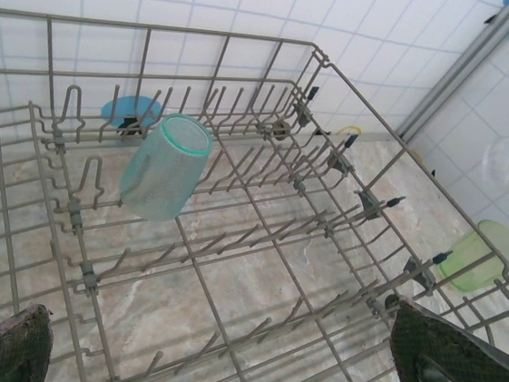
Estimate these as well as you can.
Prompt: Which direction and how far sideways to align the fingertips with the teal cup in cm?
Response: 5.1 cm to the left.

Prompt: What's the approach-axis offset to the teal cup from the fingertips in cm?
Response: Roughly 24.2 cm.

